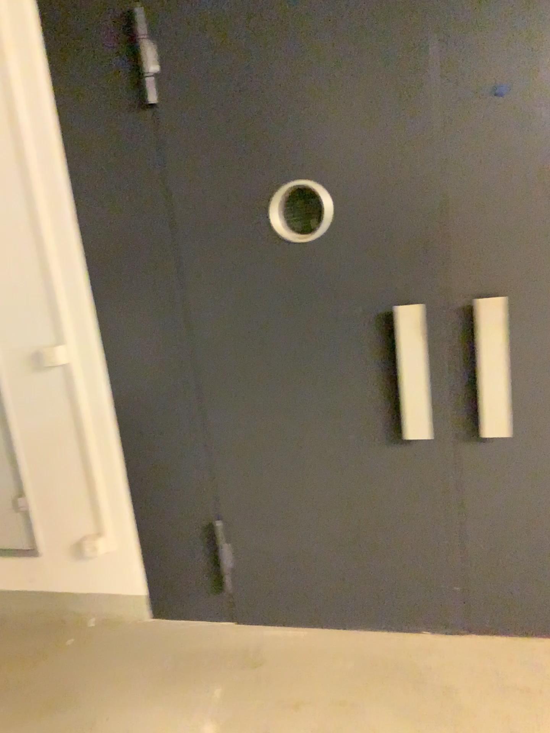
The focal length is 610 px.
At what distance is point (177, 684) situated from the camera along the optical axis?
2107 millimetres

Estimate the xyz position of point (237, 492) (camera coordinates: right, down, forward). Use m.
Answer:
(-0.13, 0.50, 2.27)

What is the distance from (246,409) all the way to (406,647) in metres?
1.01

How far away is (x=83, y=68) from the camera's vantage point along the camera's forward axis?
2016 millimetres

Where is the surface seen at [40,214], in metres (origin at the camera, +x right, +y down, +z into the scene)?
(-0.83, -0.51, 2.17)

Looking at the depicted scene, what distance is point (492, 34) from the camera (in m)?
1.71

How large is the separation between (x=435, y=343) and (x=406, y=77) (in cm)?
80

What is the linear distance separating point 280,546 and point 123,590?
0.73 m

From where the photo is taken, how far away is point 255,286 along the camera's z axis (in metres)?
2.06

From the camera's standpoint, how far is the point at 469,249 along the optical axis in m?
1.87

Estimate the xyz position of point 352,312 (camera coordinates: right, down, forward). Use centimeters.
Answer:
(26, -15, 200)

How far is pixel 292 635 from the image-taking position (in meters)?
2.27

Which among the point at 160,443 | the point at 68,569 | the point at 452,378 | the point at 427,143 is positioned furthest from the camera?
the point at 68,569

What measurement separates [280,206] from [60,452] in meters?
1.30

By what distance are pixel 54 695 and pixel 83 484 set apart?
2.43 ft

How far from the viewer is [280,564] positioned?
7.54 ft

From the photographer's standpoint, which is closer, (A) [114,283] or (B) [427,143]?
(B) [427,143]

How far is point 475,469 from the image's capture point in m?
2.03

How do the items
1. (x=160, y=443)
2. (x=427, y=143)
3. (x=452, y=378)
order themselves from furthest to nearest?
(x=160, y=443)
(x=452, y=378)
(x=427, y=143)

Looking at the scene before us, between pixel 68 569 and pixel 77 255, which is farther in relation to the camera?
pixel 68 569

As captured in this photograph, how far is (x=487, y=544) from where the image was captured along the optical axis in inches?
82.4

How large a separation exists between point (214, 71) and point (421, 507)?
5.22 feet

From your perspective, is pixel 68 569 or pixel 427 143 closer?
pixel 427 143
